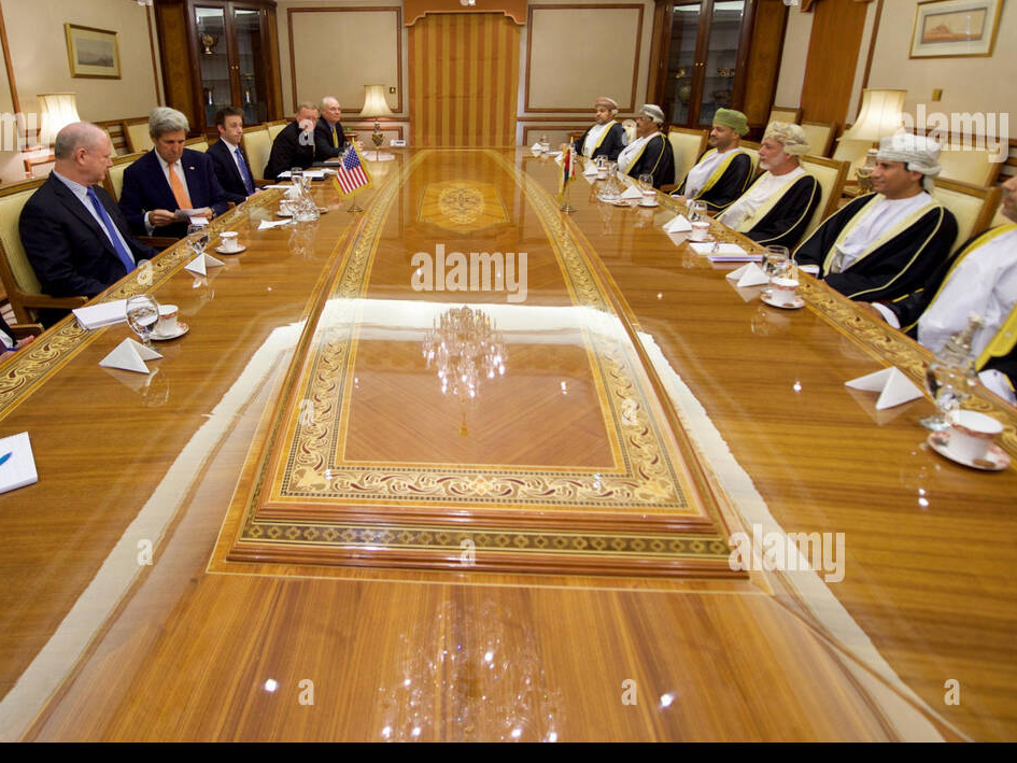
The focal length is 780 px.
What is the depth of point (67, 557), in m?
1.27
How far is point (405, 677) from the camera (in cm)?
111.0
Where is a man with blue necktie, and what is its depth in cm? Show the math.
Position in the image: (78, 222)
Edge pixels: (61, 318), (79, 121)
Apparent span = √((79 − 61)² + (318 − 121)²) = 198 px
True span ≈ 71.8 cm
Depth = focal length × true span ÷ apparent span = 780 × 71.8 ÷ 198 = 282.8 cm
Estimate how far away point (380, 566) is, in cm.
128.4
